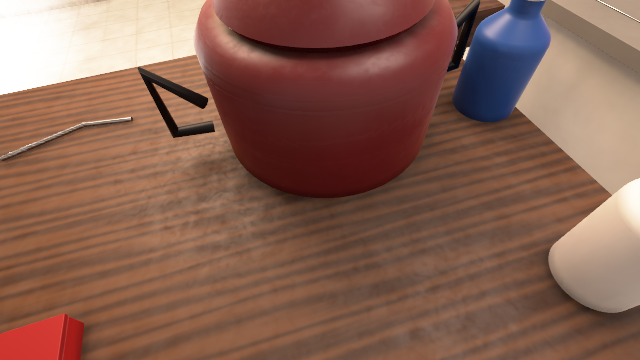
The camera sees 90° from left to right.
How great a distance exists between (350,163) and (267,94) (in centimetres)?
26.6

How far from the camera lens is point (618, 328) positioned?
68.0 cm

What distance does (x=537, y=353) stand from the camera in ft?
2.157

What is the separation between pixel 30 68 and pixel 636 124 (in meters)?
4.066

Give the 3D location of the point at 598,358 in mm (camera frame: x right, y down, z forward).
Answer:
(560, 359, 648)

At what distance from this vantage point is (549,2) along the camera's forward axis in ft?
4.280

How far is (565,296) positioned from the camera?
72.3 centimetres

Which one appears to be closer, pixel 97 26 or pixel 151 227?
pixel 151 227

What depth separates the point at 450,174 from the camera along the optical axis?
3.092ft

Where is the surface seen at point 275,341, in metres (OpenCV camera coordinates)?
(-0.095, 0.345, 0.688)

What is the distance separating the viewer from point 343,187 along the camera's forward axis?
87.1 cm

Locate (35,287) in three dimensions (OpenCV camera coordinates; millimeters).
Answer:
(-688, 260, 779)

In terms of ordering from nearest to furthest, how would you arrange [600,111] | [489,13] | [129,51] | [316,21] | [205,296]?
[316,21]
[205,296]
[489,13]
[600,111]
[129,51]

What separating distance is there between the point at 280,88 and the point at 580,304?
2.624 feet

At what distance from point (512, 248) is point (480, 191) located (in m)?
0.175

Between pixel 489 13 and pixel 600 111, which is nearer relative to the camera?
pixel 489 13

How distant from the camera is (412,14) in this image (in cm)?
65.3

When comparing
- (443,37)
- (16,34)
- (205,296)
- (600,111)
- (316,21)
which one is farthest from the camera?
(16,34)

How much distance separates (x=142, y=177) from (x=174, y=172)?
0.095 meters

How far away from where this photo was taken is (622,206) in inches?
22.47

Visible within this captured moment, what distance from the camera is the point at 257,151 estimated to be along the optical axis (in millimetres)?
825

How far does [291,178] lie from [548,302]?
2.165ft

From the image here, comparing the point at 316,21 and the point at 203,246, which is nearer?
the point at 316,21
